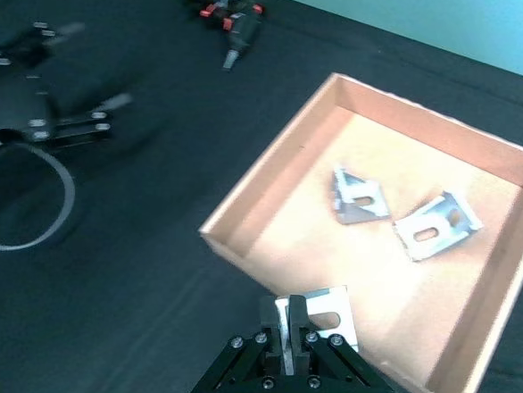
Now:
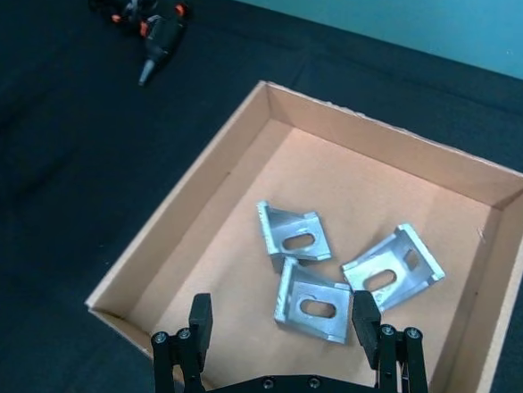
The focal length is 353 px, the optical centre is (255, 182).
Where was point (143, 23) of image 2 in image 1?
[226, 19]
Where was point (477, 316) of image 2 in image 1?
[503, 264]
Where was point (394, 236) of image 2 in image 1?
[441, 197]
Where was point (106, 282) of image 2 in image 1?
[216, 216]
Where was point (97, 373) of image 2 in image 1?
[200, 288]
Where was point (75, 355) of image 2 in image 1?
[181, 274]
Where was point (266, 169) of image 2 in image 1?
[333, 145]
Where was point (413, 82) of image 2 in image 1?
[459, 83]
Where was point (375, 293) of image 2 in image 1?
[421, 244]
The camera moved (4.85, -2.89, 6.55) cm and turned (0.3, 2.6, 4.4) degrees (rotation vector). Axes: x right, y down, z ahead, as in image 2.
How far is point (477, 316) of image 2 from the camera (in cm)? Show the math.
Same point in image 1: (503, 264)
Lens distortion: small
Without the rotation = (503, 264) rotated by (-0.3, -2.6, -4.4) degrees = (485, 245)
Parallax in y = 245 − 316 = -71 px
Pixels from centre = 245 − 182 = 63 px
Depth = (focal length × move down − pixels from centre × move ahead) ÷ parallax = (353 × (-2.89) − 63 × 6.55) ÷ (-71) = (-1020.17 − 412.65) ÷ (-71) = -1432.82 ÷ (-71) = 20.2 cm
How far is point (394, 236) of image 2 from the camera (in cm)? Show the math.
Same point in image 1: (441, 197)
Lens distortion: small
Without the rotation = (441, 197) rotated by (-0.3, -2.6, -4.4) degrees = (422, 185)
Parallax in y = 185 − 236 = -51 px
Pixels from centre = 185 − 182 = 3 px
Depth = (focal length × move down − pixels from centre × move ahead) ÷ parallax = (353 × (-2.89) − 3 × 6.55) ÷ (-51) = (-1020.17 − 19.65) ÷ (-51) = -1039.82 ÷ (-51) = 20.4 cm
